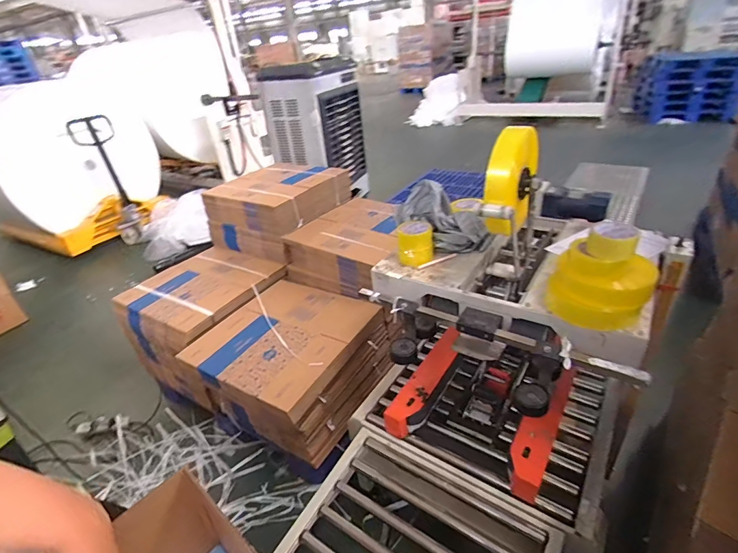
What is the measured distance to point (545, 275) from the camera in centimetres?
101.9

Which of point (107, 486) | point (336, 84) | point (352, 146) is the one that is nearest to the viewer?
point (107, 486)

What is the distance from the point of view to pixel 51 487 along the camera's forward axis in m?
0.49

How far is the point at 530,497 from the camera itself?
990 millimetres

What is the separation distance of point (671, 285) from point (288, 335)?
1.22 meters

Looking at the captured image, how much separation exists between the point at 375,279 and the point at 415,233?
0.18 metres

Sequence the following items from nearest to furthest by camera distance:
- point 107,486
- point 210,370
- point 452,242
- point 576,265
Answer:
point 576,265, point 452,242, point 210,370, point 107,486

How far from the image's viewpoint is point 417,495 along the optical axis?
1.05 m

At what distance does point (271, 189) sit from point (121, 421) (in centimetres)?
134.8

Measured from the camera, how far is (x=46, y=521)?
0.48 metres

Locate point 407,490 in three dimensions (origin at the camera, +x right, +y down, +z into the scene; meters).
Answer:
(0.105, 0.579, 1.066)

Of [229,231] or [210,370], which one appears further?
[229,231]

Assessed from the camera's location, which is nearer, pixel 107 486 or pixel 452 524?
pixel 452 524

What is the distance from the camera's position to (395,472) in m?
1.11

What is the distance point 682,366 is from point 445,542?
1.17 metres

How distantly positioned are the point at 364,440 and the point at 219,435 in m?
0.93

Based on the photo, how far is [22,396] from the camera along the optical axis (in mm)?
1975

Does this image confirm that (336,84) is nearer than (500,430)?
No

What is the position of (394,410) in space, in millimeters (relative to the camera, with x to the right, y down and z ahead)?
(76, 397, 1163)

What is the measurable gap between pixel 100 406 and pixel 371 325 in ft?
4.88

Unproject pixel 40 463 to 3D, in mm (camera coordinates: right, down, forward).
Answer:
(-1288, 733, 1541)

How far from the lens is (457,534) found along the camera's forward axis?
3.163 ft

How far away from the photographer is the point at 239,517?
1.48m
